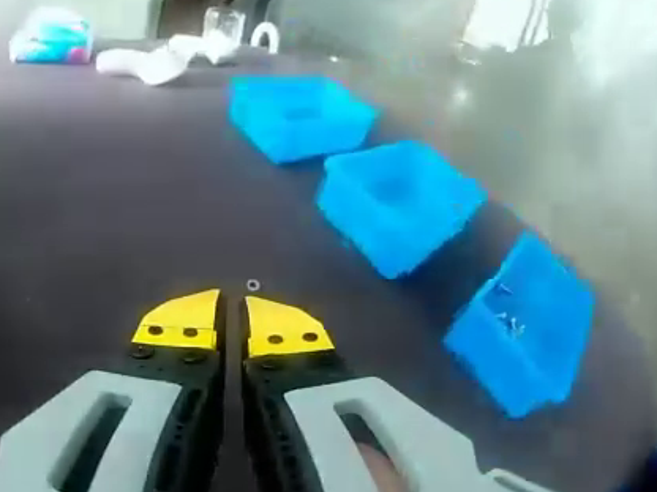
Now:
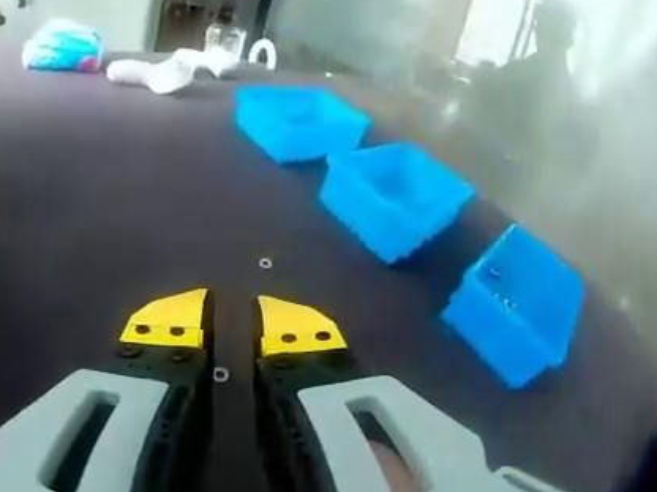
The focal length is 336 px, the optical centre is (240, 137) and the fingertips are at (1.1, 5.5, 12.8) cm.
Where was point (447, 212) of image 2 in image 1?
[455, 220]
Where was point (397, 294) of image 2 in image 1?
[399, 313]
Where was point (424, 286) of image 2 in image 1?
[427, 304]
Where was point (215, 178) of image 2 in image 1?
[205, 181]
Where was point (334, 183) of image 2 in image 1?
[334, 189]
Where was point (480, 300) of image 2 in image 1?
[486, 329]
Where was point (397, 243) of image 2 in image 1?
[400, 257]
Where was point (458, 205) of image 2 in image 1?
[468, 213]
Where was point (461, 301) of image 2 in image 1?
[466, 328]
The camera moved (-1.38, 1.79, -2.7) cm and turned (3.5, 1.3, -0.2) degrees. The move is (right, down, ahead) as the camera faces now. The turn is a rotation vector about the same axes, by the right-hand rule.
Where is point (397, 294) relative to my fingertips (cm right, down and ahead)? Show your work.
In image 1: (399, 313)
Lens distortion: too large to triangulate
Estimated depth ≈ 23.1 cm
Right of the camera ≈ 12.8 cm
Down from the camera ≈ 12.8 cm
Offset = (right, down, depth) − fingertips = (12.8, 12.8, 23.1) − (1.1, 5.5, 12.8) = (11.7, 7.3, 10.3) cm
Is that point where the fingertips would close? no
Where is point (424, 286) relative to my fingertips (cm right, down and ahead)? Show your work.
In image 1: (427, 304)
Lens distortion: too large to triangulate
Estimated depth ≈ 24.4 cm
Right of the camera ≈ 16.2 cm
Down from the camera ≈ 13.2 cm
Offset = (right, down, depth) − fingertips = (16.2, 13.2, 24.4) − (1.1, 5.5, 12.8) = (15.1, 7.7, 11.6) cm
Is that point where the fingertips would close? no
